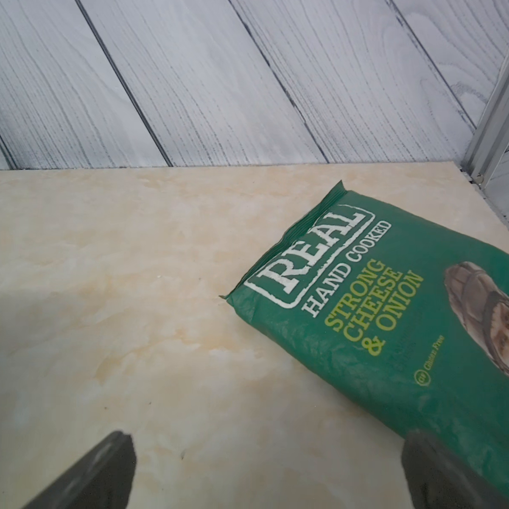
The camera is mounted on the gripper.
### By how much should the gripper move forward to bring its tips level with the green crisp bag at (x=472, y=352)?
Roughly 7.3 cm.

### Quick one: lateral offset from the jaws to the green crisp bag at (x=472, y=352)?
Approximately 12.4 cm to the right.

